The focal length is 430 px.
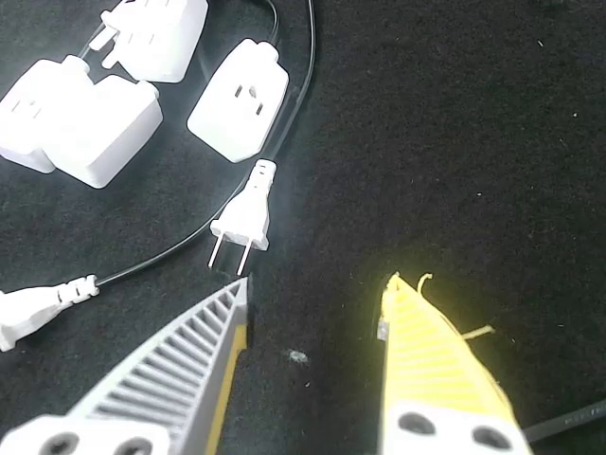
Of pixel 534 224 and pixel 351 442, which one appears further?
pixel 534 224

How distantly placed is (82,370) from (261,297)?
0.07m

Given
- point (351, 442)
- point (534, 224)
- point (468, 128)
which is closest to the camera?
point (351, 442)

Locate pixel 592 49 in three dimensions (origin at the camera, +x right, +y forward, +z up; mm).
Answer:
(155, 221, 88)

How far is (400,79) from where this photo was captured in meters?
0.22

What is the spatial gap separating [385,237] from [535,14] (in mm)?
157

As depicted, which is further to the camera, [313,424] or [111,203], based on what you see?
[111,203]

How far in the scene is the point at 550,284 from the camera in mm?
174

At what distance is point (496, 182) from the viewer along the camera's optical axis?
193 millimetres

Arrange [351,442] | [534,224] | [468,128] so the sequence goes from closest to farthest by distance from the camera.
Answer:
[351,442]
[534,224]
[468,128]

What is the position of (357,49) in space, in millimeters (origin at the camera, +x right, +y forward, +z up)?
(35, 227, 90)

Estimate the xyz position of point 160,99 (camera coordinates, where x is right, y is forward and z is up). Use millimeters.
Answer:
(-66, 216, 61)

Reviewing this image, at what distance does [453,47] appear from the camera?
22.5 centimetres

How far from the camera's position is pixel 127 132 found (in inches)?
7.52

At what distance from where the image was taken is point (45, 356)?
0.17 metres

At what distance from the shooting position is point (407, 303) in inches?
4.12

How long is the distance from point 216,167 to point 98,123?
0.176 ft

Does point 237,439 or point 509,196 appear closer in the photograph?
point 237,439

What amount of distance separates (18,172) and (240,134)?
0.11 m

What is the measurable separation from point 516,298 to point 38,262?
0.657 feet

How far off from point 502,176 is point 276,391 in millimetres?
134

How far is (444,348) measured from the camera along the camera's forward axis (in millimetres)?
93

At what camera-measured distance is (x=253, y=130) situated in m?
0.19
